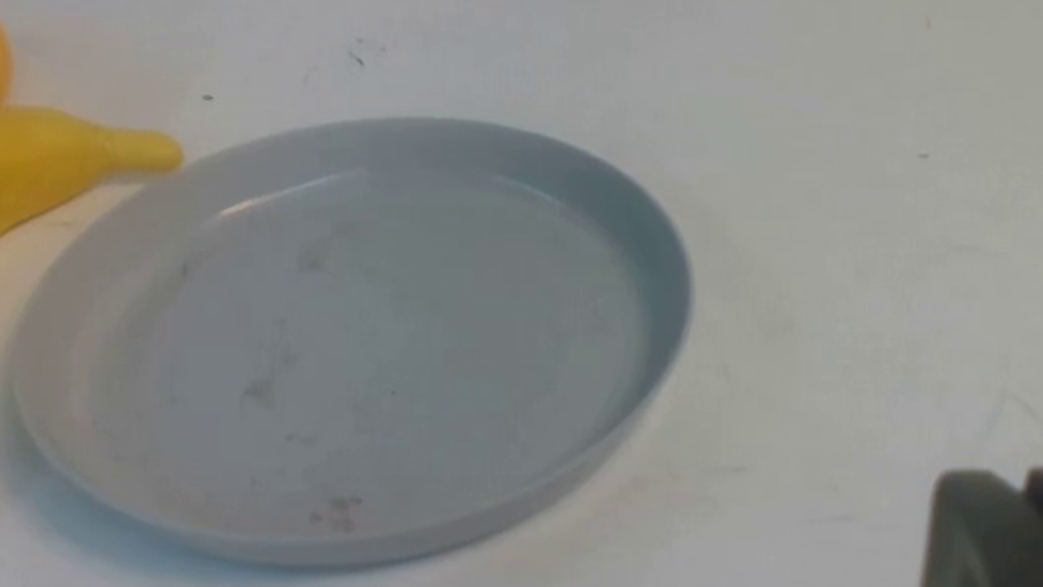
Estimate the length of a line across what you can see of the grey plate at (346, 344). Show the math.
Real span ~ 18.0 cm
Edge pixels: (16, 391), (688, 295)
Apparent span = sqrt((688 - 16)**2 + (391 - 295)**2) = 679 px
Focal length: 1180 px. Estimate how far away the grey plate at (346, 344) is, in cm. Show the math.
Depth = focal length * real span / apparent span = 1180 * 18.0 / 679 = 31.3 cm
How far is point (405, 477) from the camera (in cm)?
29.8
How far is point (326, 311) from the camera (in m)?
0.347
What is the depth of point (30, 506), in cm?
29.4
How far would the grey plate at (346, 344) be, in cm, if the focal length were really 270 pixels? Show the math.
Depth = focal length * real span / apparent span = 270 * 18.0 / 679 = 7.2 cm
